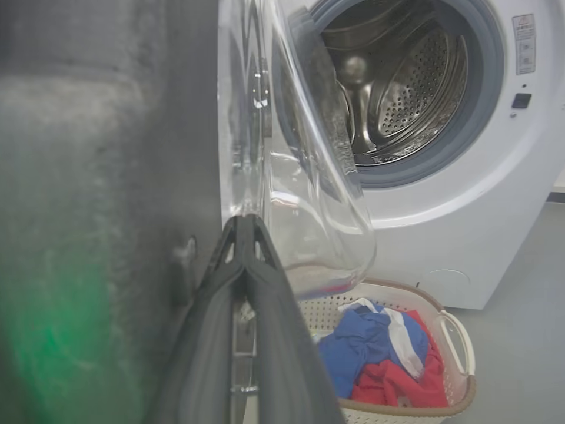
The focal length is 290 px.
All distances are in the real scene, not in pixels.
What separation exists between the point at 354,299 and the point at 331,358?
0.130 m

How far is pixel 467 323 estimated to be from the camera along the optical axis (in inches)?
27.12

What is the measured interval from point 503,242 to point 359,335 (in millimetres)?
335

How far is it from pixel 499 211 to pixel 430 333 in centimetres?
25.3

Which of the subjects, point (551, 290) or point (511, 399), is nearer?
point (511, 399)

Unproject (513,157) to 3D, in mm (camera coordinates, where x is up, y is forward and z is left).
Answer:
(91, 500, -385)

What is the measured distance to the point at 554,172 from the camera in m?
0.496

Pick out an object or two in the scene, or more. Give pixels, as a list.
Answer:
- door (31,206)

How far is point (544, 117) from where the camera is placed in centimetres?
45.7

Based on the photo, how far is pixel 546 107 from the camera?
1.477 feet

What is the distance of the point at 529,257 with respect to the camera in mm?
886

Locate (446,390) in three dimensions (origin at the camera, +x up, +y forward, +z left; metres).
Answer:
(-0.265, 0.445, -0.244)

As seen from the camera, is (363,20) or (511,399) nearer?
(363,20)

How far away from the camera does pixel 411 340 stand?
0.466 metres

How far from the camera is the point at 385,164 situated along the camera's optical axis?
0.559m

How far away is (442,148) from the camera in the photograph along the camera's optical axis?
520 mm

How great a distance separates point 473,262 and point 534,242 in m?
0.519

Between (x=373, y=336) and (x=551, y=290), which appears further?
(x=551, y=290)
